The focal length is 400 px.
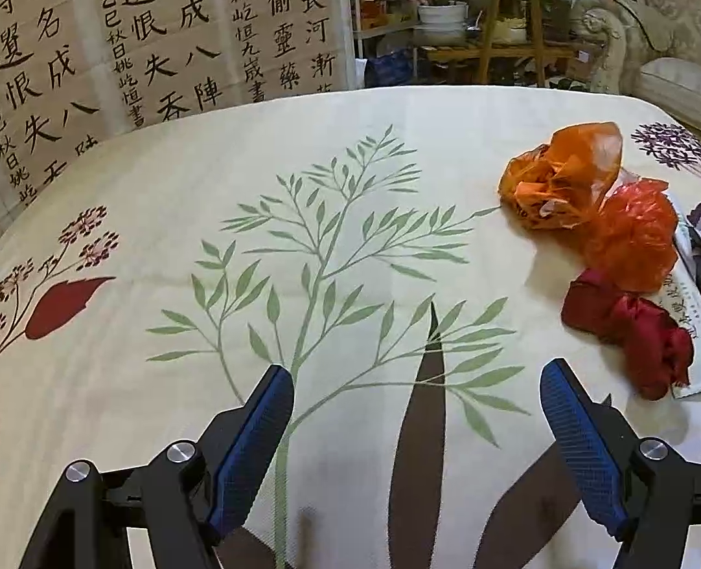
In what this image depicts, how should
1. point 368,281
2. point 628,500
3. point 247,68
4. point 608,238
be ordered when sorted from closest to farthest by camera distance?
point 628,500, point 608,238, point 368,281, point 247,68

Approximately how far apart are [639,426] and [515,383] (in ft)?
0.187

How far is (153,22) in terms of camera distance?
2.051 ft

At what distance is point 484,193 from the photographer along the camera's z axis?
242mm

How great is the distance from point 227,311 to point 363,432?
0.096 metres

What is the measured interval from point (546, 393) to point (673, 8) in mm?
2283

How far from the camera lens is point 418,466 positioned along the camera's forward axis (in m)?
0.132

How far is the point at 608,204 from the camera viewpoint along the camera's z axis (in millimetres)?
156

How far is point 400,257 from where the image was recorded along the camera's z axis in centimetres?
21.0

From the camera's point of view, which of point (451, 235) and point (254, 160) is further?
point (254, 160)

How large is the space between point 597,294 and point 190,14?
0.905 meters

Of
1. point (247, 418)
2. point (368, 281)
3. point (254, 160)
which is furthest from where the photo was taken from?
point (254, 160)

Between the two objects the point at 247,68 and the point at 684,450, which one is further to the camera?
the point at 247,68

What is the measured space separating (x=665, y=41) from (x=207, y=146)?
6.526 ft

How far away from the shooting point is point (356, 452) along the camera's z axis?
140 millimetres

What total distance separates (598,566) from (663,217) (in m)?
0.153

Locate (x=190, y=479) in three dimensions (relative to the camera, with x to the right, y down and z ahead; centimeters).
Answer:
(-3.5, 4.1, 7.3)

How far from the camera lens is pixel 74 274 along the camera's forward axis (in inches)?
9.65

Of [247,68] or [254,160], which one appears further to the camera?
[247,68]

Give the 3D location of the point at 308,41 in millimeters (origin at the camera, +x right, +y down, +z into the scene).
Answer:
(-130, -609, 872)

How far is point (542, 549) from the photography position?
100mm

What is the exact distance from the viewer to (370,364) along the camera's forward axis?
0.166 m

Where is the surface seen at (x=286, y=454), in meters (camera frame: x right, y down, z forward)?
(-0.026, 0.065, 0.142)
